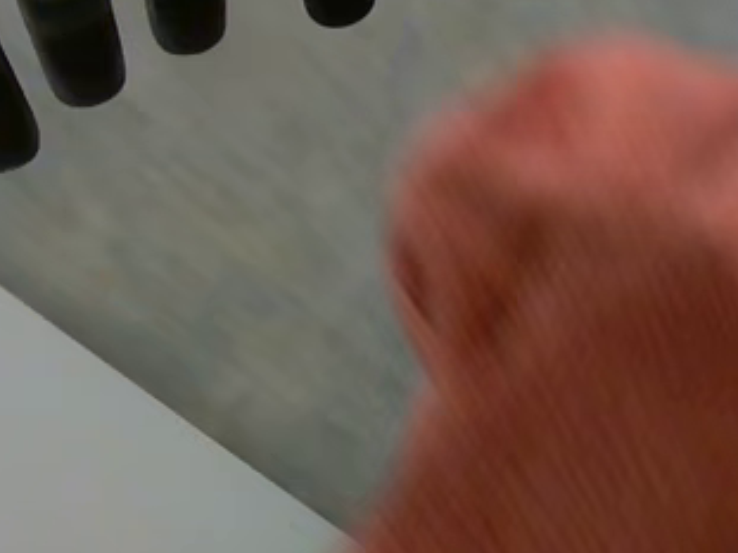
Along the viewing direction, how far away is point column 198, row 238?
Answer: About 20.3 in.
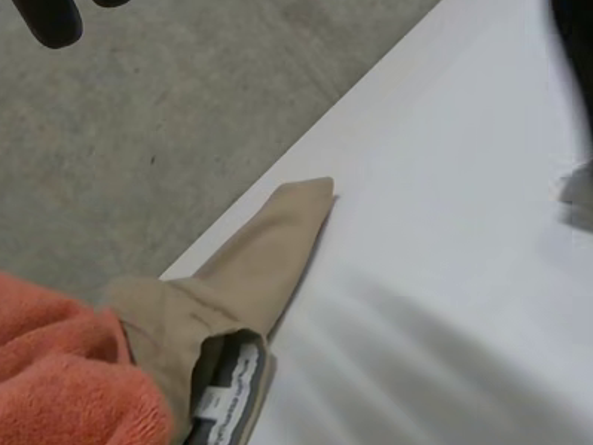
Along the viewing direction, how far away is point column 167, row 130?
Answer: About 25.0 in.
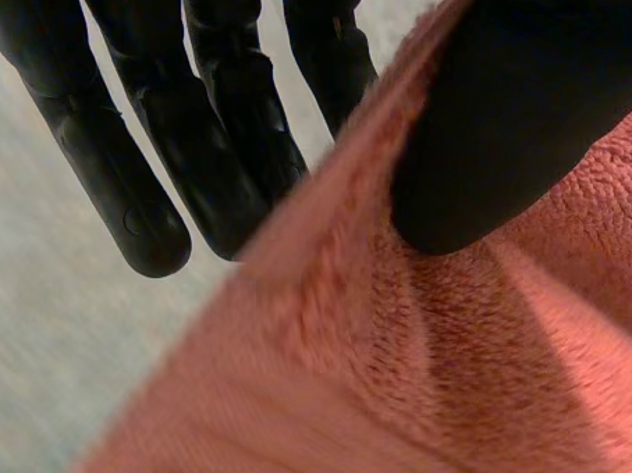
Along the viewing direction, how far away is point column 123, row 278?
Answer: About 24.2 in.
